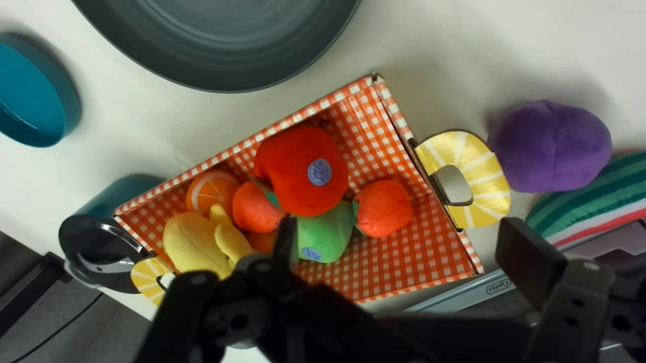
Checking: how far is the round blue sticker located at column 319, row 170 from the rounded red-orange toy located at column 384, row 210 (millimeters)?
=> ~76 mm
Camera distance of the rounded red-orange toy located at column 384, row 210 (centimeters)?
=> ~32.7 cm
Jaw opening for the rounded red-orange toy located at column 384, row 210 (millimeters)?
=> ~50 mm
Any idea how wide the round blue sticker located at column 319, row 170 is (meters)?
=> ~0.021 m
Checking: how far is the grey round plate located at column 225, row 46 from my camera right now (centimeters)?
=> ~31.5 cm
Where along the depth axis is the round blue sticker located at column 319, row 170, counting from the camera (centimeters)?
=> ~29.2 cm
